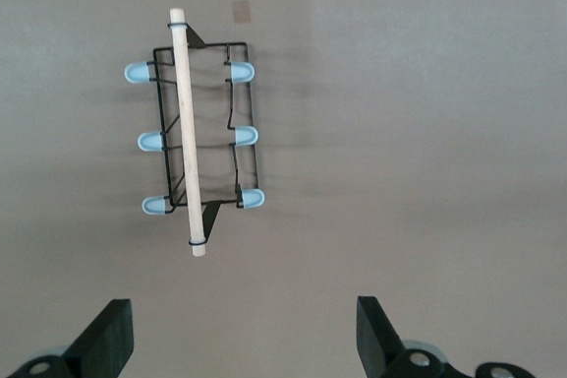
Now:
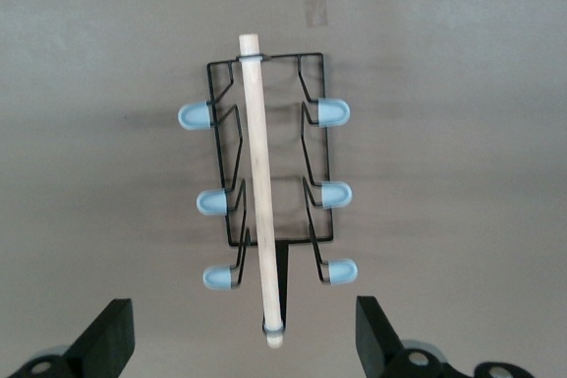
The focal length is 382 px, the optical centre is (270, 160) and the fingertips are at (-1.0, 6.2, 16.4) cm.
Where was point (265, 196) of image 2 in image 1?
[188, 130]
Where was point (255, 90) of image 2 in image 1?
[182, 49]
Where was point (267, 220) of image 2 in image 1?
[190, 149]
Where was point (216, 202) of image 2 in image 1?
[153, 141]
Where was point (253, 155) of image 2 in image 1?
[180, 98]
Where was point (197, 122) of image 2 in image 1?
[139, 78]
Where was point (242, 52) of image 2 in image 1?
[171, 21]
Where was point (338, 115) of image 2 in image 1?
[246, 74]
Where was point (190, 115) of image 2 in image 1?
[133, 72]
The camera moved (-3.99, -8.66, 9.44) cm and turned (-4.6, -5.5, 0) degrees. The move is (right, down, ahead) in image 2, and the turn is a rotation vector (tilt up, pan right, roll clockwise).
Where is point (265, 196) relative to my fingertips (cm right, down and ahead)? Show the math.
Same point in image 1: (188, 130)
Lens distortion: small
Without the rotation = (188, 130) rotated by (4.6, 5.5, 0) degrees = (225, 100)
Parallax in y = 100 − 196 = -96 px
Pixels from centre = 100 − 160 = -60 px
Depth = (focal length × move down − pixels from centre × move ahead) ÷ parallax = (382 × (-8.66) − (-60) × 9.44) ÷ (-96) = (-3308.12 − (-566.4)) ÷ (-96) = -2741.72 ÷ (-96) = 28.6 cm
Right of the camera = (x − centre x) × depth ÷ focal length = (265 − 270) × 28.6 ÷ 382 = -0.4 cm
Down from the camera = (y − centre y) × depth ÷ focal length = (196 − 160) × 28.6 ÷ 382 = 2.7 cm
Offset = (right, down, depth) − fingertips = (-0.4, 2.7, 28.6) − (-1.0, 6.2, 16.4) = (0.6, -3.5, 12.2) cm
Between the fingers? no
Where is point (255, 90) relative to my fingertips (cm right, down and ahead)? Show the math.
Same point in image 1: (182, 49)
Lens distortion: small
Without the rotation = (182, 49) rotated by (4.6, 5.5, 0) degrees = (218, 17)
Parallax in y = 17 − 90 = -73 px
Pixels from centre = 17 − 160 = -143 px
Depth = (focal length × move down − pixels from centre × move ahead) ÷ parallax = (382 × (-8.66) − (-143) × 9.44) ÷ (-73) = (-3308.12 − (-1349.92)) ÷ (-73) = -1958.2 ÷ (-73) = 26.8 cm
Right of the camera = (x − centre x) × depth ÷ focal length = (255 − 270) × 26.8 ÷ 382 = -1.1 cm
Down from the camera = (y − centre y) × depth ÷ focal length = (90 − 160) × 26.8 ÷ 382 = -4.9 cm
Offset = (right, down, depth) − fingertips = (-1.1, -4.9, 26.8) − (-1.0, 6.2, 16.4) = (-0.1, -11.1, 10.4) cm
Between the fingers? no
